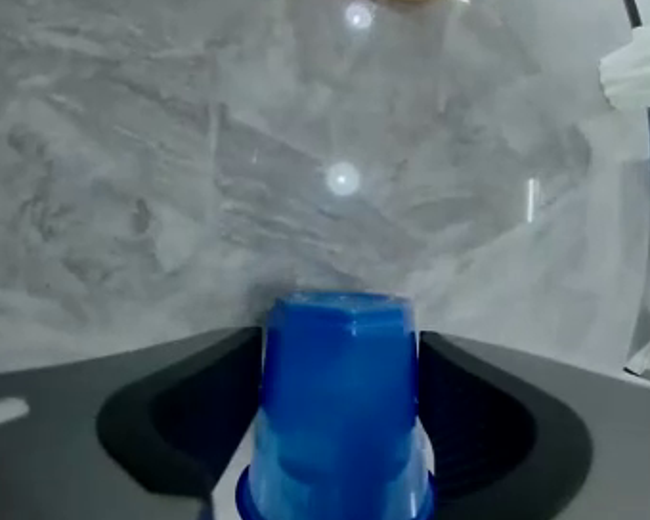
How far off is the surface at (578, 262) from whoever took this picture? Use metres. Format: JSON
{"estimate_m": 0.182}
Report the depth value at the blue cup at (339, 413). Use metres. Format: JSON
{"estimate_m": 0.077}
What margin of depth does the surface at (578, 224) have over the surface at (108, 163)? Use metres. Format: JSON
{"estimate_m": 0.081}
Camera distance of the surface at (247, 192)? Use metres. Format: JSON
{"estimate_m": 0.111}
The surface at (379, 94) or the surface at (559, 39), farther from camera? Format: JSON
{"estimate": "surface at (559, 39)"}
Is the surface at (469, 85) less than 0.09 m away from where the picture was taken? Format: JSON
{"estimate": false}
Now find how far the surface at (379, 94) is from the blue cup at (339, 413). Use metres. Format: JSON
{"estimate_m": 0.126}
